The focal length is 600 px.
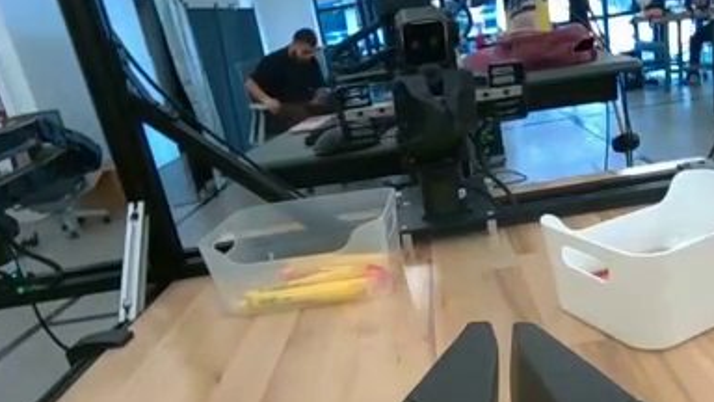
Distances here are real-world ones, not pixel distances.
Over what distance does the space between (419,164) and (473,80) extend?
7.37 inches

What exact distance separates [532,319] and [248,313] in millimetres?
301

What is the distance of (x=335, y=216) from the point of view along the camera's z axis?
744 millimetres

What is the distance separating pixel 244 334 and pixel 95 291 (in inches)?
12.41

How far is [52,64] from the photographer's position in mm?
5212

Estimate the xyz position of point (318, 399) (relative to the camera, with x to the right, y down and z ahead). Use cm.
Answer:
(-2.8, 15.0, 45.5)

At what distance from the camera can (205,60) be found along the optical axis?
5.59 meters

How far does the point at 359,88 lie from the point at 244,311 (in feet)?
0.85

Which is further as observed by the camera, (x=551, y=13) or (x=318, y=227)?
(x=551, y=13)

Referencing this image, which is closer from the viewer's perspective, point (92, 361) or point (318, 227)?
point (92, 361)

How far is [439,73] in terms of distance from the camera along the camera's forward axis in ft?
1.88

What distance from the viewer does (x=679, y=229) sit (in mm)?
534

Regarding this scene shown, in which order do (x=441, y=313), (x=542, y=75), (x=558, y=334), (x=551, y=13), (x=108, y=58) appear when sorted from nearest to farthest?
(x=558, y=334)
(x=441, y=313)
(x=108, y=58)
(x=542, y=75)
(x=551, y=13)

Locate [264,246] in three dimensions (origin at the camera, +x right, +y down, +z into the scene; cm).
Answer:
(-10.5, 5.5, 73.6)

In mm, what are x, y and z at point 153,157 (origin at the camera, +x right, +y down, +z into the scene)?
(-240, -51, 776)

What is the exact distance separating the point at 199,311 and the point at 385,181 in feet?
1.64

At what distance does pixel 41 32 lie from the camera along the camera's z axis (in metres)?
5.16

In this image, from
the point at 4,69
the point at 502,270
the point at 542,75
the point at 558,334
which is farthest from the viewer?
the point at 4,69

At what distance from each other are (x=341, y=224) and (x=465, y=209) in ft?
0.51

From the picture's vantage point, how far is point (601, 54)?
109.1 centimetres

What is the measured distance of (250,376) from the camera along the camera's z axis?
513 mm

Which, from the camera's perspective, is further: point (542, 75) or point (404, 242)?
point (542, 75)

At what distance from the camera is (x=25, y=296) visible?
0.84 meters
